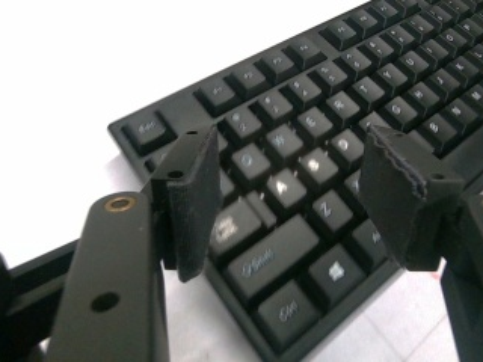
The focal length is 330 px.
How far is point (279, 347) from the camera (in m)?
0.114
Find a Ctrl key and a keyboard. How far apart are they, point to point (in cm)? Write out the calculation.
Ctrl key: at (287, 312), depth: about 11.7 cm
Keyboard: at (461, 71), depth: about 18.3 cm
Difference in the image plane: about 14.9 cm
Depth difference = 18.3 - 11.7 = 6.6 cm
Total distance = sqrt(difference in the image plane^2 + depth difference^2) = sqrt(14.9^2 + 6.6^2) = 16.3 cm
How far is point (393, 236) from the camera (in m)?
0.092
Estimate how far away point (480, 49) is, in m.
0.193
